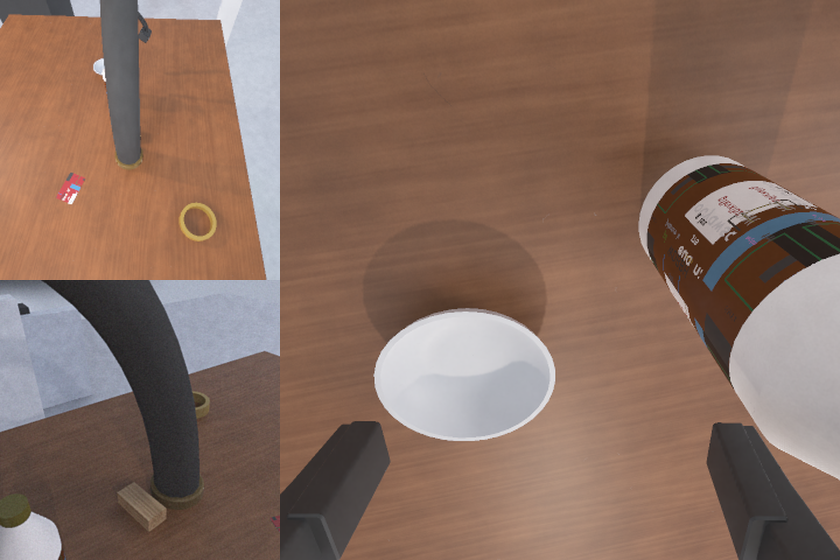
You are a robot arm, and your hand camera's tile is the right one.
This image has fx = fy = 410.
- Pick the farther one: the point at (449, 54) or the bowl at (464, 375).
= bowl at (464, 375)
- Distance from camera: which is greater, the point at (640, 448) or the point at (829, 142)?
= point at (640, 448)
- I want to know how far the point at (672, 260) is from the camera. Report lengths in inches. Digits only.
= 6.7
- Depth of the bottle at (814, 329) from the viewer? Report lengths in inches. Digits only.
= 3.9
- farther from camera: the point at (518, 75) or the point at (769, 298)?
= point at (518, 75)
